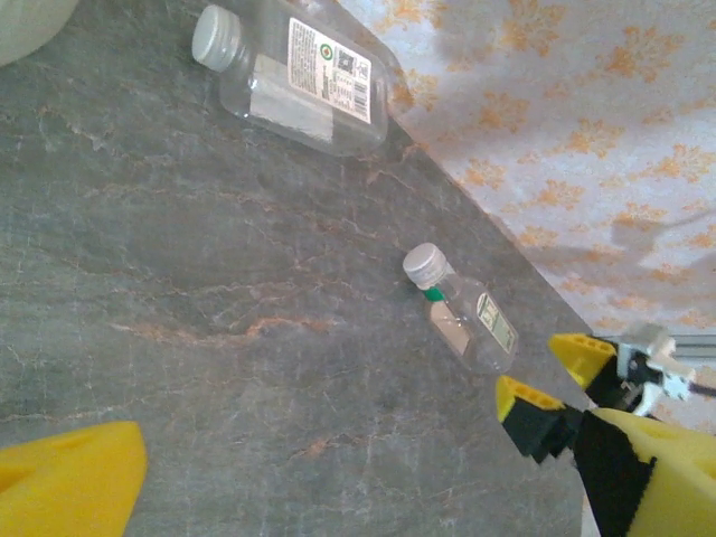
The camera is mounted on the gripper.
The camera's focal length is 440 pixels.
Input: If I put my fingers on the right side of the white QR-code label @ [327, 69], from the camera's view, are they between the white QR-code label @ [327, 69] and the white printed label @ [490, 316]?
a) no
b) yes
Output: b)
Input: Suppose the picture is mirrored top-to-bottom. Is the white printed label @ [490, 316] then to the left or right of the white QR-code label @ [327, 69]?
a) right
b) left
Output: a)
